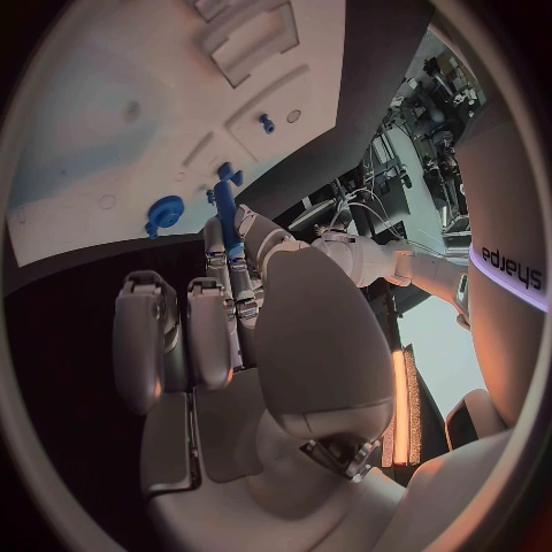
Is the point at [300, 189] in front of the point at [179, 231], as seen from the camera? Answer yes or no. No.
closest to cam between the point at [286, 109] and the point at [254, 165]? I'd say the point at [286, 109].
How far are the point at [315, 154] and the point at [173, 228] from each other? Estimated: 13.9 in.
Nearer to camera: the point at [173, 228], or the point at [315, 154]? The point at [173, 228], it seems.
